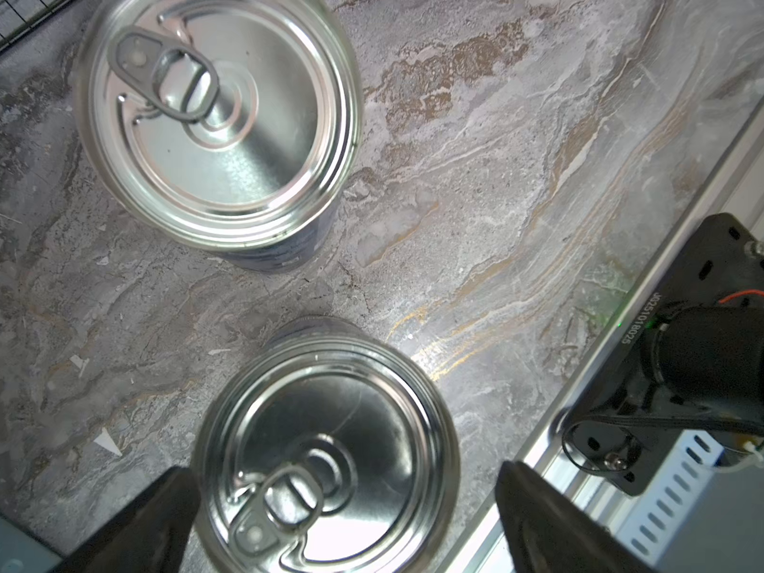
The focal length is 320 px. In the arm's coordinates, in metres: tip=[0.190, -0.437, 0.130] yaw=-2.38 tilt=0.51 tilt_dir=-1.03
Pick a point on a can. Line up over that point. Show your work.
Can: pixel (218, 108)
Where the gripper would land: (343, 460)
Error right in the picture ≈ -0.038 m
Error up in the picture ≈ 0.104 m
Picture right, in the arm's axes = (cos(yaw), sin(yaw)) = (cos(-2.38), sin(-2.38)) = (-0.724, -0.690)
Picture up, in the arm's axes = (-sin(yaw), cos(yaw)) = (0.690, -0.724)
Move = error right × picture right + error up × picture up = -0.038 × (-0.724, -0.690) + 0.104 × (0.690, -0.724) = (0.099, -0.049) m
New position = tip + move = (0.190, -0.437) + (0.099, -0.049) = (0.289, -0.486) m
Distance to move = √(0.099² + (-0.049)²) = 0.110 m
Lined up before moving (within 0.02 m)? 0.110 ≥ 0.02, so no
